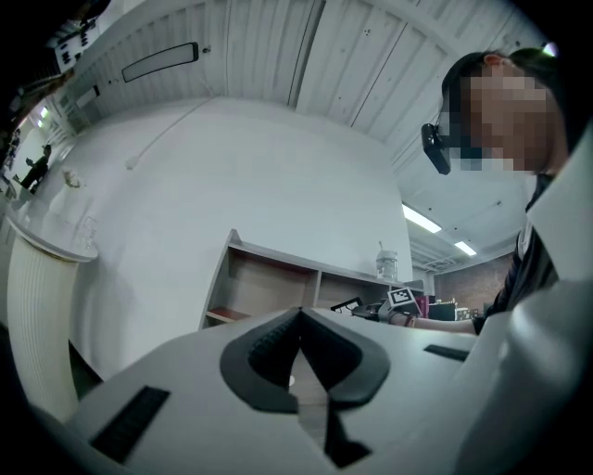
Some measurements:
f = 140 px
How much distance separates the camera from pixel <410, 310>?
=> About 28.6 cm.
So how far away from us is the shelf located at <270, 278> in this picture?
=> About 51.6 cm.
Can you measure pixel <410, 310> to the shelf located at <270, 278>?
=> About 46.5 cm.
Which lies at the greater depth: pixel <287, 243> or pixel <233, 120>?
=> Pixel <233, 120>.
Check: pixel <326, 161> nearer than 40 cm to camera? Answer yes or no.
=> No.
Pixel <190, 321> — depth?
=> About 39.5 cm.
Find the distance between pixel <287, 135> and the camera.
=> About 89.6 cm.
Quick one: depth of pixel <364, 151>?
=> About 106.7 cm.
